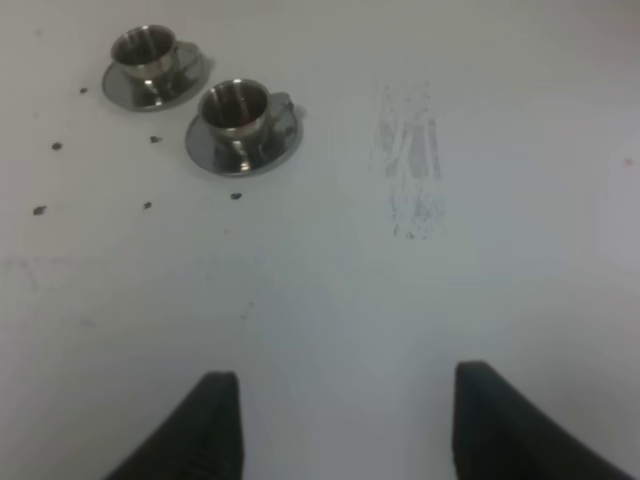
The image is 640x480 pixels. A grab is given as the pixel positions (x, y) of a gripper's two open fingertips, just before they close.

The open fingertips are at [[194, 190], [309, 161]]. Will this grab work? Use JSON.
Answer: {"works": false, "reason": "misses"}

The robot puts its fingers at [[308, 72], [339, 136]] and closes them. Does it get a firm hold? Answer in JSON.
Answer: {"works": false, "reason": "misses"}

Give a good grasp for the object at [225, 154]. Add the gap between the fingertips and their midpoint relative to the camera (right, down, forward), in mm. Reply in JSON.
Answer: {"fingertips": [[191, 162], [301, 135]], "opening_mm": 90, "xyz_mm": [-56, -75, 477]}

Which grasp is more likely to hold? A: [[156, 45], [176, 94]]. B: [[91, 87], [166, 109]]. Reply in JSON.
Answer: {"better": "A", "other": "slips"}

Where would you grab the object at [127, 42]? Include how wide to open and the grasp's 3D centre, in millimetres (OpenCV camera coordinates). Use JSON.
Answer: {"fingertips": [[111, 91], [206, 62]], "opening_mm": 87, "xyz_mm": [-141, -148, 540]}

